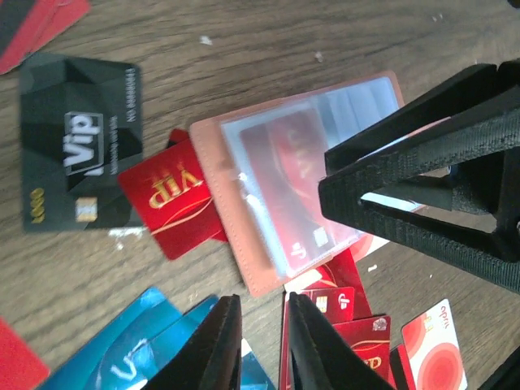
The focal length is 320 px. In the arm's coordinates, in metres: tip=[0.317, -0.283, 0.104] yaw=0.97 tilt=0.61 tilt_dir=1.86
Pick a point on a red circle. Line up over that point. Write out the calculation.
Red circle: at (441, 370)
Spot straight below the gripper: (265, 313)
Offset right in the picture ≈ 0.199 m
Offset up in the picture ≈ -0.103 m
Picture right, in the arm's axes = (cos(yaw), sin(yaw)) = (cos(0.97), sin(0.97)) = (0.565, 0.825)
Picture up, in the arm's axes = (-sin(yaw), cos(yaw)) = (-0.825, 0.565)
Move = offset right × picture right + offset up × picture up = 0.199 × (0.565, 0.825) + (-0.103) × (-0.825, 0.565) = (0.197, 0.106) m
Goal = tip + move = (0.317, -0.283) + (0.197, 0.106) = (0.514, -0.177) m
Distance to move = √(0.197² + 0.106²) = 0.224 m
Lined up already (within 0.02 m)? 0.224 ≥ 0.02, so no
